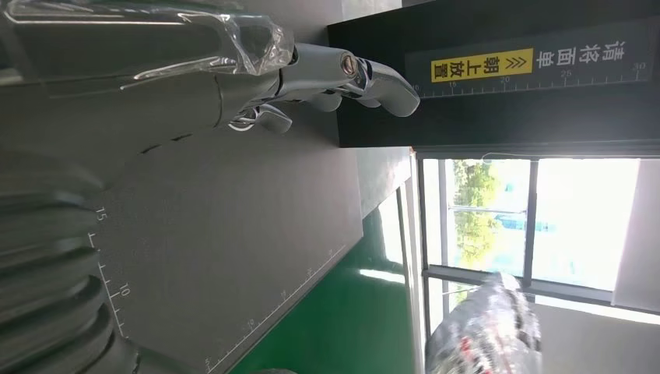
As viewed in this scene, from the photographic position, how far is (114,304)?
18.7 centimetres

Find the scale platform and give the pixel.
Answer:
(234,226)

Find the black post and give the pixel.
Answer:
(538, 65)
